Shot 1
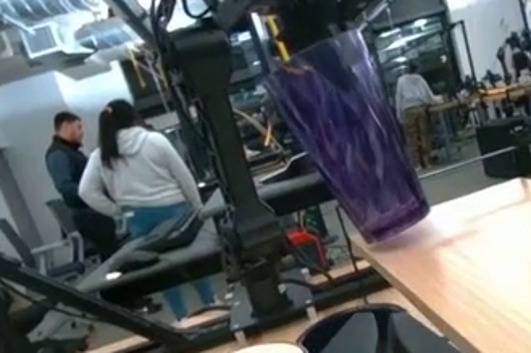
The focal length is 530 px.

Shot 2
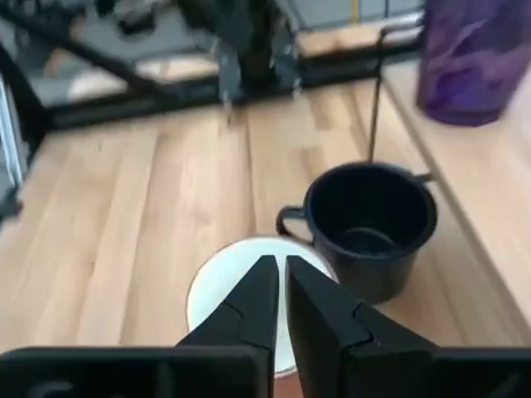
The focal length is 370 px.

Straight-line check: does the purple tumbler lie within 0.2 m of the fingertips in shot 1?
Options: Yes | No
No

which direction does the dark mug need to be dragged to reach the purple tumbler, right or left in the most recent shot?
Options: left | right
right

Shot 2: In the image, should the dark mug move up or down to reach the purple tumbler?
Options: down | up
up

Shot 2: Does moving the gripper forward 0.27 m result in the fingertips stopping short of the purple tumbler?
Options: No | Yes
No

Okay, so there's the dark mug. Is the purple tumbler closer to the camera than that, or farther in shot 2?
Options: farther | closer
closer

